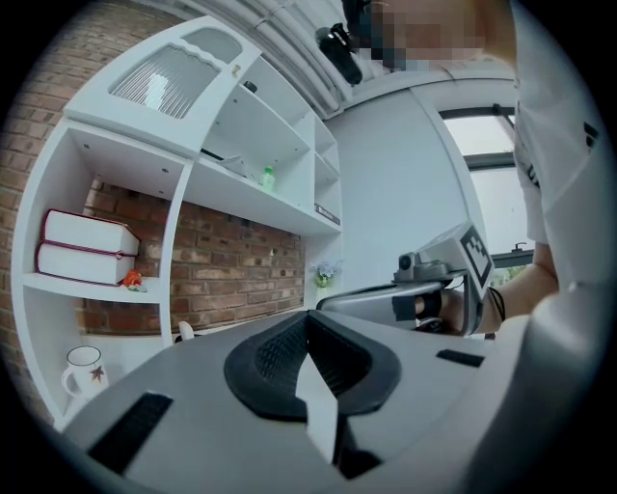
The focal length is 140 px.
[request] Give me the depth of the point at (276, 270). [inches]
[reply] 30.3
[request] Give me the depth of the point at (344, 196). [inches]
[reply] 45.6
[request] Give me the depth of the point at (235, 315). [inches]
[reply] 21.8
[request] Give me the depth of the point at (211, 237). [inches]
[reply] 20.1
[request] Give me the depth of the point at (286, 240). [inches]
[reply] 33.7
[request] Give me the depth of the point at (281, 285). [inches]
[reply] 31.2
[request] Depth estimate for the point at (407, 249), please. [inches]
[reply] 33.2
